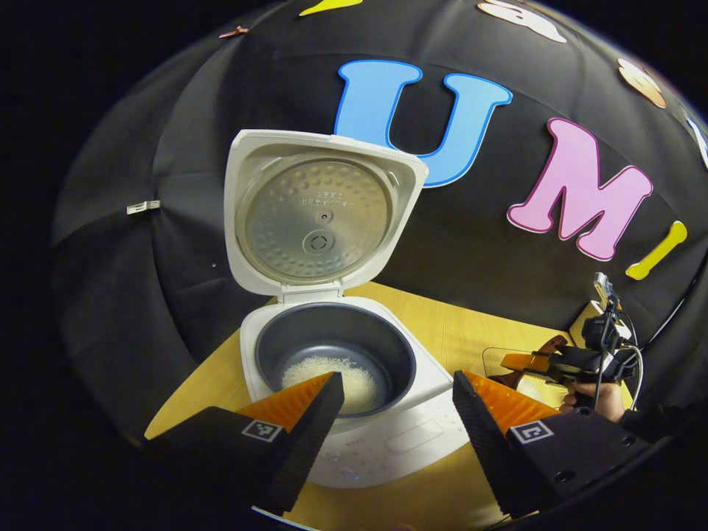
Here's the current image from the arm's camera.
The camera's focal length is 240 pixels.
is the spot at pixel (321, 194) more distant from the lens than the spot at pixel (421, 341)
True or false?
False.
What is the depth value of the spot at pixel (512, 155)? Round it. Don't use digits.
Thirty-three centimetres.
Which has the lower depth value, the spot at pixel (265, 341) or the spot at pixel (286, 277)?
The spot at pixel (265, 341).
How far away from the viewer does the spot at pixel (327, 237) sit? Round it. Don't use digits.
Thirty-one centimetres.
Depth to the spot at pixel (565, 334), please. Round it. Don't use digits.
Fifty-five centimetres.
Length of the straight line joining the spot at pixel (286, 277) and the spot at pixel (265, 341)? Round it. Don't use digits.
Eleven centimetres.
